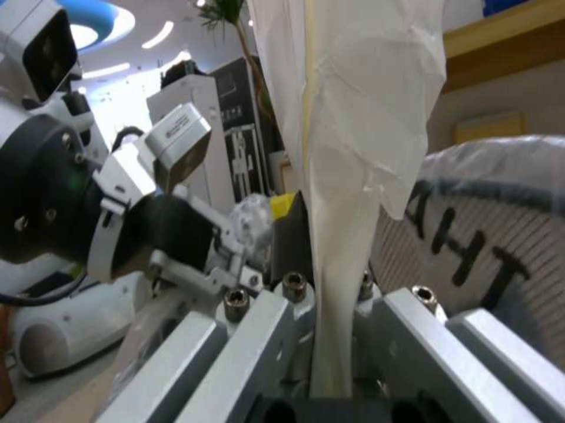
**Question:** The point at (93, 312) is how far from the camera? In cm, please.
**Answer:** 112.8 cm.

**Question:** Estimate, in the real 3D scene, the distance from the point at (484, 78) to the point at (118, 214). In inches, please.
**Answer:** 89.0 in.

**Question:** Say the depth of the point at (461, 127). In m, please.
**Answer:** 1.730 m.

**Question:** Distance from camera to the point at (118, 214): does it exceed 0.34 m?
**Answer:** No.

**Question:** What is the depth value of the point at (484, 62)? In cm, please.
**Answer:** 171.4 cm.

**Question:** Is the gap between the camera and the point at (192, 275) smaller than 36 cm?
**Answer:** Yes.

